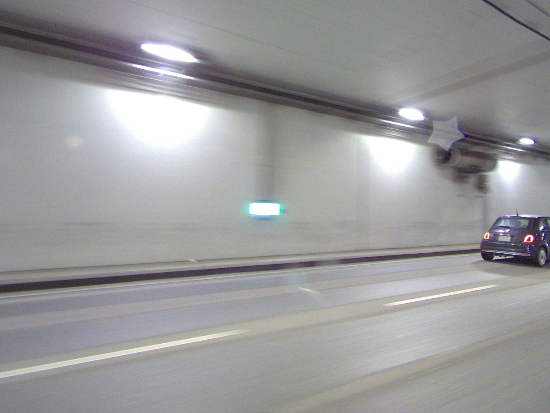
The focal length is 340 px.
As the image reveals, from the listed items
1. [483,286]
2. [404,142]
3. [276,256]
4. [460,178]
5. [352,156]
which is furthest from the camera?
[460,178]

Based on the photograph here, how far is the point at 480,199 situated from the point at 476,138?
8.94 feet

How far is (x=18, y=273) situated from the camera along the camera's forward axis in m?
6.75

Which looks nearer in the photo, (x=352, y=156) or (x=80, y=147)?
(x=80, y=147)

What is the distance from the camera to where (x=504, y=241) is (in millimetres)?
9789

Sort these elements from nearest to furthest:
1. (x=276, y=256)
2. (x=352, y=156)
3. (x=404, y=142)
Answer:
(x=276, y=256) < (x=352, y=156) < (x=404, y=142)

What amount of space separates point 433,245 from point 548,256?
11.4 ft

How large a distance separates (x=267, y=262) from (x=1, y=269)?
5678 mm

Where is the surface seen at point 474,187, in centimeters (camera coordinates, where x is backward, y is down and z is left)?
(-1582, -83, -921)

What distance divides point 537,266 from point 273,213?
749 centimetres

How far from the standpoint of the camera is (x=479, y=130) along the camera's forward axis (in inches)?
610

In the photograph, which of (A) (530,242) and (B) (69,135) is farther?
(A) (530,242)

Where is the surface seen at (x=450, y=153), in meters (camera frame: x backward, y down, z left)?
(-14.64, -2.17, -7.46)

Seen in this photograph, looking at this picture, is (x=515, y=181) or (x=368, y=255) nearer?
(x=368, y=255)

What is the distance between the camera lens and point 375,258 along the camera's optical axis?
10413 millimetres

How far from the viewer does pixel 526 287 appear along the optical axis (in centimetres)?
695

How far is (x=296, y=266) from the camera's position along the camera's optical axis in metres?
8.85

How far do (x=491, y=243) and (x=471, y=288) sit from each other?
412 cm

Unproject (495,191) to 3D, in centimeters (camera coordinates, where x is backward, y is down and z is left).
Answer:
(-1682, -68, -1080)

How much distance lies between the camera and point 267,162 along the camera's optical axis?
9964 mm

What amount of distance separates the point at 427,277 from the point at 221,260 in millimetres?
5093

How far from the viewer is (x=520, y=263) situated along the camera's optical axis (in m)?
10.3

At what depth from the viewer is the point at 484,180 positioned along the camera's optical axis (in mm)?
15895
